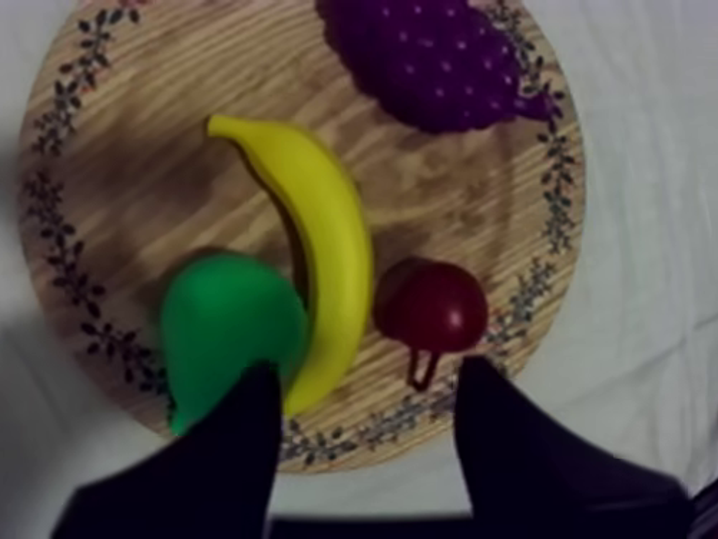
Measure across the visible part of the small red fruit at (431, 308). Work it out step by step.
True size ≈ 5.4 cm
Edges: (394, 341), (471, 273)
Apparent size = sqrt((471 - 394)^2 + (341 - 273)^2) = 103 px
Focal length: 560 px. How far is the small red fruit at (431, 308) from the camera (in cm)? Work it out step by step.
Depth = focal length * true size / apparent size = 560 * 5.4 / 103 = 29.4 cm
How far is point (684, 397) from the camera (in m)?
0.382
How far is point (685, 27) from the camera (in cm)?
36.0
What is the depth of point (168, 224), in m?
0.276
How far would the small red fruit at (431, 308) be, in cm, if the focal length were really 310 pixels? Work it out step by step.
Depth = focal length * true size / apparent size = 310 * 5.4 / 103 = 16.3 cm
